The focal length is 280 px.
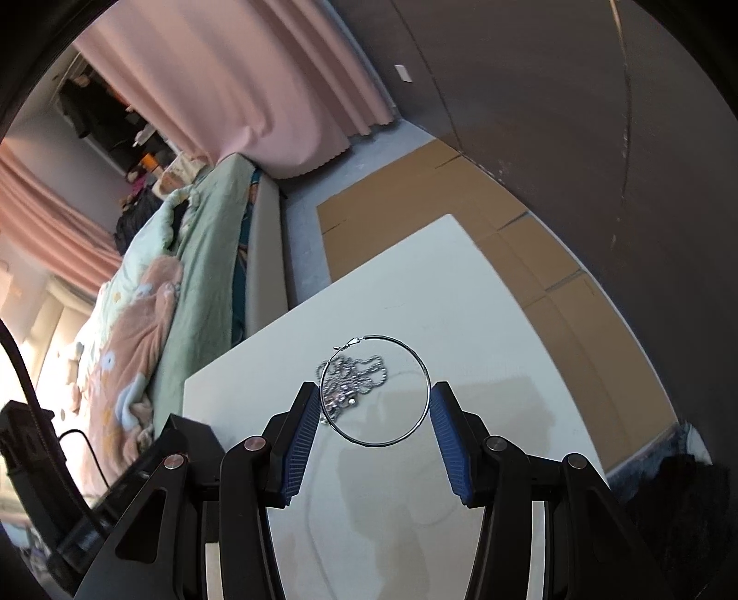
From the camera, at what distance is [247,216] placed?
0.94 meters

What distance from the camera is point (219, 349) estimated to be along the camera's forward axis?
50.6cm

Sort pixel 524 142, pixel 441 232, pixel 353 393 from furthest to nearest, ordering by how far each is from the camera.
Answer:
pixel 524 142 → pixel 441 232 → pixel 353 393

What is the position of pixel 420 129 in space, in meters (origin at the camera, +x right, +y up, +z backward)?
(0.247, 0.983, -1.230)

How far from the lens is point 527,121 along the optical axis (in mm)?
458

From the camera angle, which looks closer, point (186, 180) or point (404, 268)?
point (404, 268)

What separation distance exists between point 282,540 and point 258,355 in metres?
0.20

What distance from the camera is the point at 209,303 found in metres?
0.54

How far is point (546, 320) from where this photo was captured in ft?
1.92

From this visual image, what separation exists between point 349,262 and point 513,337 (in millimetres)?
857

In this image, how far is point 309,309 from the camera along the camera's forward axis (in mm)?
303

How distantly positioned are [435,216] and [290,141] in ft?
2.91

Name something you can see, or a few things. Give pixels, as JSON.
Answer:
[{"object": "thin hoop", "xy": [376, 390]}]

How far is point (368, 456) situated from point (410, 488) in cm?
4.2

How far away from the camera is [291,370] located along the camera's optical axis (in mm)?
276

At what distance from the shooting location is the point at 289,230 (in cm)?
131.1

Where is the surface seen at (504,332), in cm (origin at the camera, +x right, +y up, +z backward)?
(9.4, -1.0, -19.0)

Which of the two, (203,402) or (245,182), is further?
(245,182)
